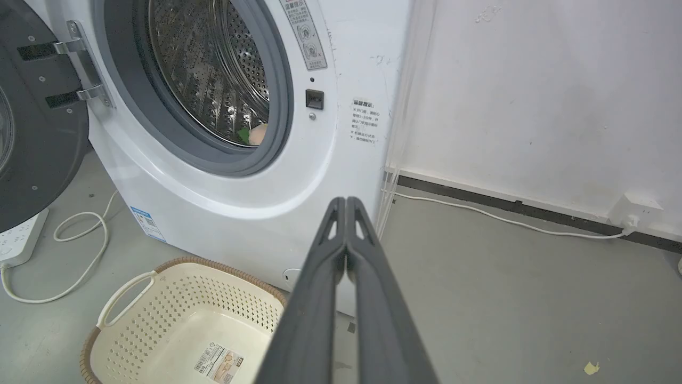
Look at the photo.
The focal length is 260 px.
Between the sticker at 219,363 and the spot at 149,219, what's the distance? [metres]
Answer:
0.384 metres
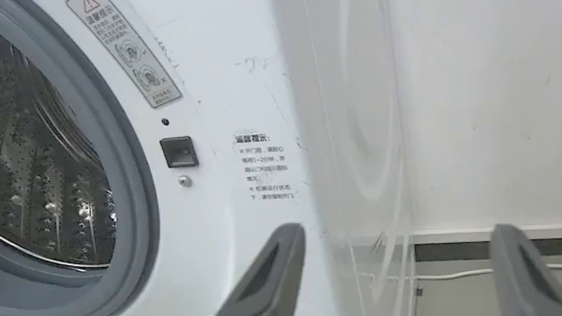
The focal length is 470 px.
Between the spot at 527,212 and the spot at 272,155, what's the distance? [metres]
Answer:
0.686 metres
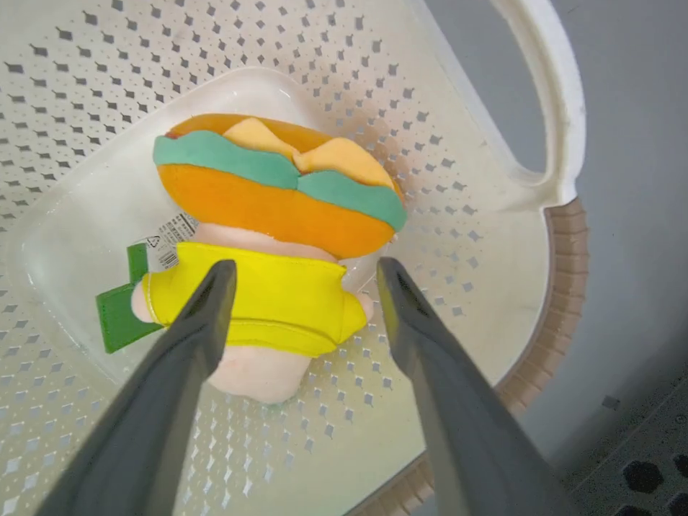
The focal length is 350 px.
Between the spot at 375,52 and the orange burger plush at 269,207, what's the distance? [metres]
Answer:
0.094 metres
